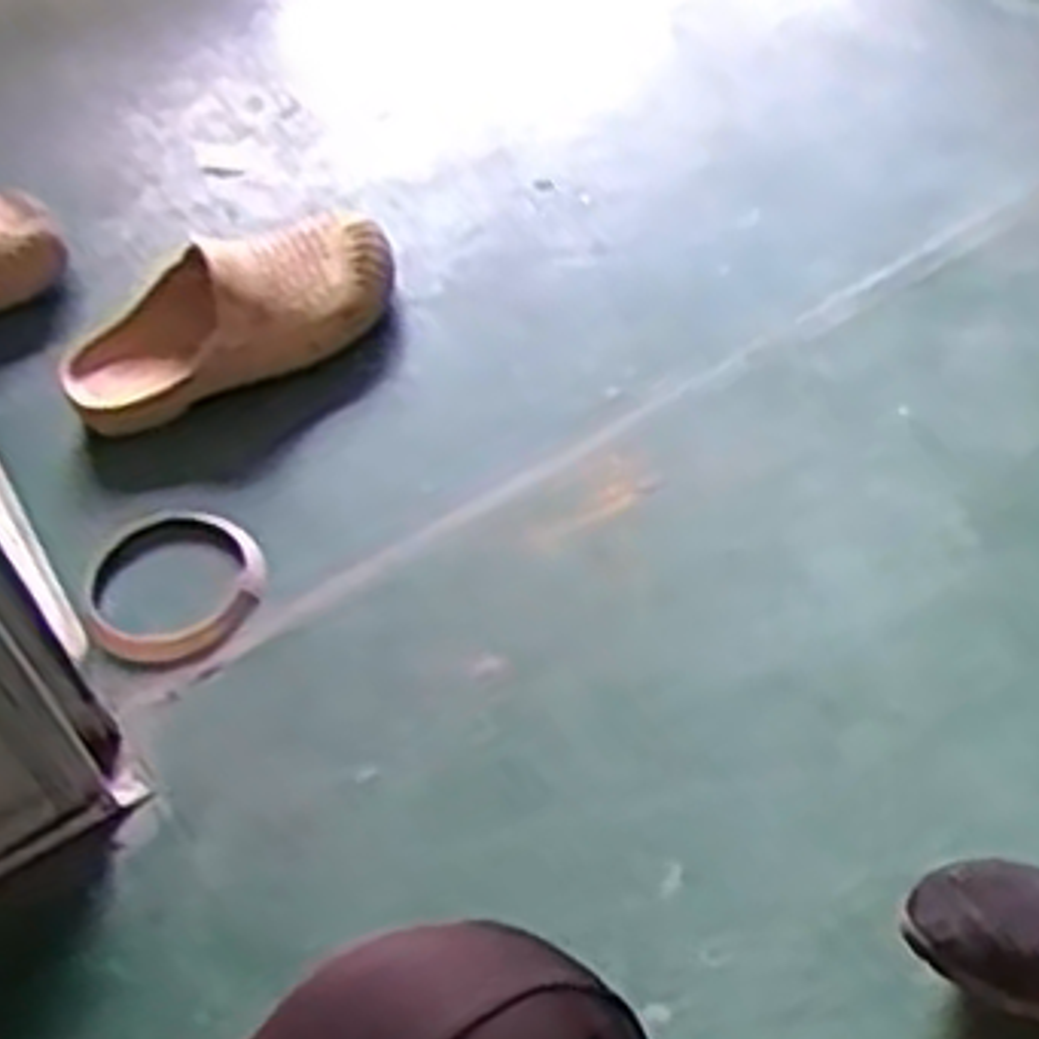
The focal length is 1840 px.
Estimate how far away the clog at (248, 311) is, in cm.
119.1
